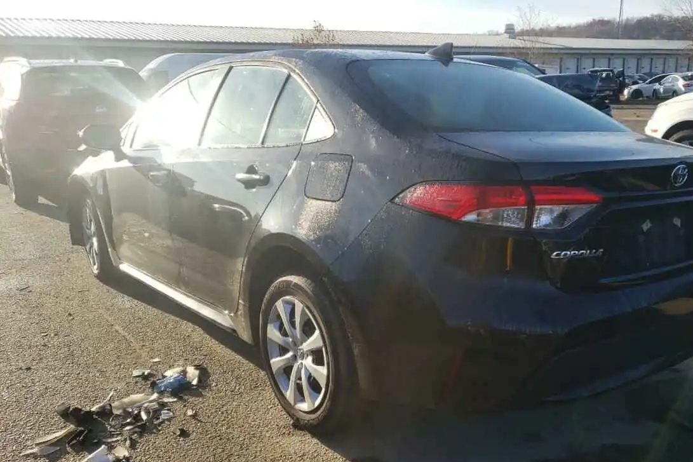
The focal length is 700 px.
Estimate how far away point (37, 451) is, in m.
3.117
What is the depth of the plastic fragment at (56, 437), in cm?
322.5
